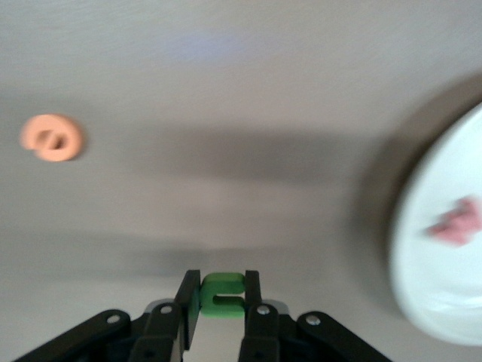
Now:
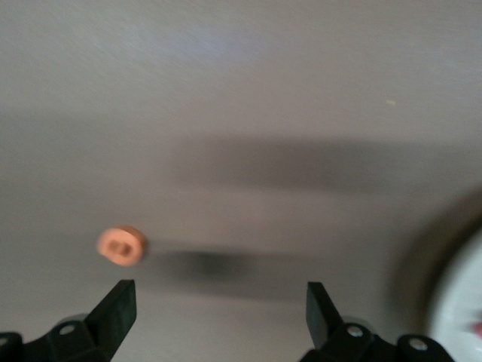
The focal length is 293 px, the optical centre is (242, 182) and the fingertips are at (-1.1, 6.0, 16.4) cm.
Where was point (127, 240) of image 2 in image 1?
[62, 130]
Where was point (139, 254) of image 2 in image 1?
[76, 147]
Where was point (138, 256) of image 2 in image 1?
[73, 149]
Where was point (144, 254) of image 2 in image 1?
[82, 148]
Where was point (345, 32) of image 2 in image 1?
out of view
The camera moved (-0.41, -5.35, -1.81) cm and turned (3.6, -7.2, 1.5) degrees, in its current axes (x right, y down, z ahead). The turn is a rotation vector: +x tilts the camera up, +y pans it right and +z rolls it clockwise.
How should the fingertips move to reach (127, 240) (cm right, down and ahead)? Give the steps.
Match in image 1: (62, 130)
Lens distortion: small
With the camera's turn undone = (62, 130) rotated by (-3.6, 7.2, -1.5) degrees = (110, 155)
Disparity in y = 155 - 240 = -85 px
Pixels from centre = 155 - 182 = -27 px
Depth = (focal length * move down - pixels from centre * move ahead) / disparity = (293 * (-5.35) - (-27) * (-1.81)) / (-85) = (-1567.55 - 48.87) / (-85) = -1616.42 / (-85) = 19.0 cm
Right of the camera = (x - centre x) * depth / focal length = (127 - 242) * 19.0 / 293 = -7.5 cm
Down from the camera = (y - centre y) * depth / focal length = (240 - 182) * 19.0 / 293 = 3.8 cm
Offset = (right, down, depth) - fingertips = (-7.5, 3.8, 19.0) - (-1.1, 6.0, 16.4) = (-6.4, -2.2, 2.6) cm
Between the fingers? no
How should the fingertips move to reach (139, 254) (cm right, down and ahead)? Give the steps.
Match in image 1: (76, 147)
Lens distortion: small
With the camera's turn undone = (76, 147) rotated by (-3.6, 7.2, -1.5) degrees = (122, 171)
Disparity in y = 171 - 254 = -83 px
Pixels from centre = 171 - 182 = -11 px
Depth = (focal length * move down - pixels from centre * move ahead) / disparity = (293 * (-5.35) - (-11) * (-1.81)) / (-83) = (-1567.55 - 19.91) / (-83) = -1587.46 / (-83) = 19.1 cm
Right of the camera = (x - centre x) * depth / focal length = (139 - 242) * 19.1 / 293 = -6.7 cm
Down from the camera = (y - centre y) * depth / focal length = (254 - 182) * 19.1 / 293 = 4.7 cm
Offset = (right, down, depth) - fingertips = (-6.7, 4.7, 19.1) - (-1.1, 6.0, 16.4) = (-5.6, -1.3, 2.7) cm
Between the fingers? no
